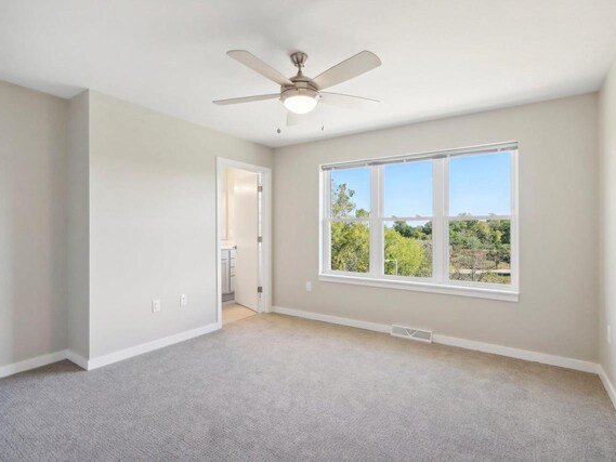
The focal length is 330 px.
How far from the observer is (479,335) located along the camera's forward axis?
11.0ft

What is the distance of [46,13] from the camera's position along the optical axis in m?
1.89

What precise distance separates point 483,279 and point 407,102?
1959 millimetres

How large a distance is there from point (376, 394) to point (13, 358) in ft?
9.78

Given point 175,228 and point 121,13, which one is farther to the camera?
point 175,228

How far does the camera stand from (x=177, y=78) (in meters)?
2.67

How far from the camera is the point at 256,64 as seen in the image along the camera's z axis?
1.84 meters

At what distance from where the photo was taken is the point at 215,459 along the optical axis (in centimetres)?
179

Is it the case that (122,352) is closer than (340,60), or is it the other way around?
(340,60)

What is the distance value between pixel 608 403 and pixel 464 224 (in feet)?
6.01

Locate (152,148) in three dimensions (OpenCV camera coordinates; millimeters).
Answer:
(-1566, -828, 3404)

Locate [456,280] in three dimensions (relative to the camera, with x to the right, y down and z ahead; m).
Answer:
(1.61, 0.54, 3.60)

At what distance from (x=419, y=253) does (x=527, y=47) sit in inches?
87.9

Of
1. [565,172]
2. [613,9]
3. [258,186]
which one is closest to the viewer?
[613,9]

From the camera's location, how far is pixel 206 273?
155 inches

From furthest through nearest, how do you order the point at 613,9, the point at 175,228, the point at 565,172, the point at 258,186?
the point at 258,186, the point at 175,228, the point at 565,172, the point at 613,9

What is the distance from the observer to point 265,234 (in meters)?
4.84

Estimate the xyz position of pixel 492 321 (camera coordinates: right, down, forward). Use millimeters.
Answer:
(1819, 898, 3268)

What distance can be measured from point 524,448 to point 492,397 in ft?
1.85

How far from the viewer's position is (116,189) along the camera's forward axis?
10.2ft

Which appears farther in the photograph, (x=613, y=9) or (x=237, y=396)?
(x=237, y=396)

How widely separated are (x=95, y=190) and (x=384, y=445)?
297 centimetres

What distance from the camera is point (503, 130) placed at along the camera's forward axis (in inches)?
127
